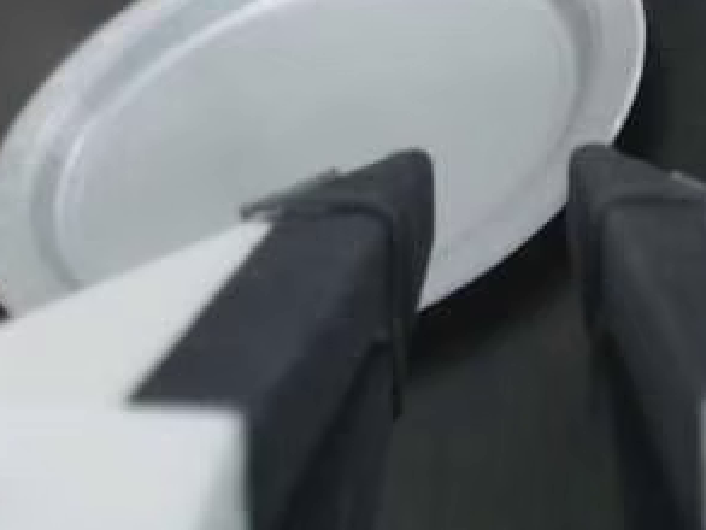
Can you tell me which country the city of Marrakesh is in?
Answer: Morocco
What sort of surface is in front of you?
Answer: It is a plain, dark surface.
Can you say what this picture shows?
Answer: It shows a white oval plate on a dark surface, seen past the two dark fingers of my gripper.
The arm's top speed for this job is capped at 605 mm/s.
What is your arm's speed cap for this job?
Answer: 605 mm/s
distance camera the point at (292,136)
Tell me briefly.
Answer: Close to 0.617 metres.
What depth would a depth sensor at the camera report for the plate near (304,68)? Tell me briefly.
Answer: Maybe 0.652 metres.
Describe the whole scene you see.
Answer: A pale, oval plate with a raised rim lies on a dark surface. My gripper's two dark fingers reach in from the bottom and right, with a gap between them, and a white part is visible at the lower left. The picture is rather blurry, and no food or other items can be seen on the visible part of the plate.
